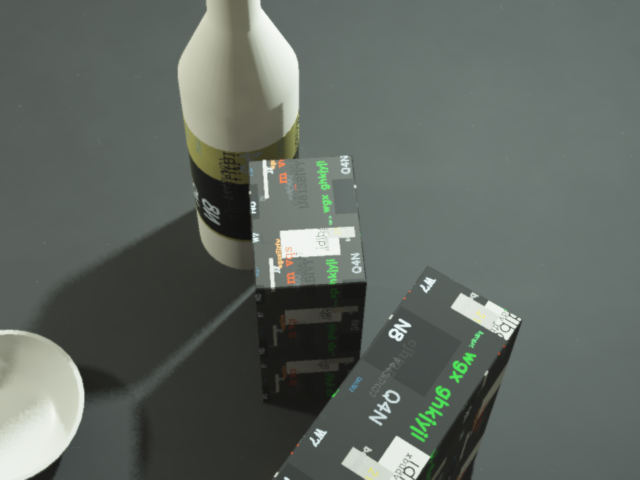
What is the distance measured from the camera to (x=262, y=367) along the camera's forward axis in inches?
30.61

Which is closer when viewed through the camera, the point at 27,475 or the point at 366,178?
the point at 27,475

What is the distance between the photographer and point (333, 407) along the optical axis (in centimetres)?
60.2

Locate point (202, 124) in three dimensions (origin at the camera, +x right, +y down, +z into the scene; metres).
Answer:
(-0.074, -0.073, 0.742)

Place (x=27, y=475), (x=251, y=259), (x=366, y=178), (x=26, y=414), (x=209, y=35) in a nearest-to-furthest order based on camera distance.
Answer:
(x=209, y=35)
(x=27, y=475)
(x=26, y=414)
(x=251, y=259)
(x=366, y=178)

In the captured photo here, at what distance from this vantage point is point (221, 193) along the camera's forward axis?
80.1cm

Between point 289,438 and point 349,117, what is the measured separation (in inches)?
11.07

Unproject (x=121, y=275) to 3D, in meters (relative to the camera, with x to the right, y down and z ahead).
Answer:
(-0.148, 0.026, 0.880)

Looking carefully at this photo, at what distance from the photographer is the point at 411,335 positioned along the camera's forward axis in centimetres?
62.4

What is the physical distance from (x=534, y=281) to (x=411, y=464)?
32.6cm

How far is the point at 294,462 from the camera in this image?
58.7cm

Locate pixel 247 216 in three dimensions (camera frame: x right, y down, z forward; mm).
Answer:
(-50, -16, 821)

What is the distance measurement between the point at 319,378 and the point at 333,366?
20mm

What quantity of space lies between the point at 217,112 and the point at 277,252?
9.6 centimetres

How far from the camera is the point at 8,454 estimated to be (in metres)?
0.801

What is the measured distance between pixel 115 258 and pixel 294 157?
0.576 ft

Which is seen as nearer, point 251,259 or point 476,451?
point 476,451

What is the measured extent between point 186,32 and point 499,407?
0.418m

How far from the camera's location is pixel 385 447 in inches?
23.28

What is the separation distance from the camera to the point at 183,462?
804 millimetres

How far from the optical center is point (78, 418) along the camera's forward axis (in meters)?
0.784

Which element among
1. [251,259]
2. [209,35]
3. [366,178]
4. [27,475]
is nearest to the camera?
[209,35]

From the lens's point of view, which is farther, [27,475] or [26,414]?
[26,414]
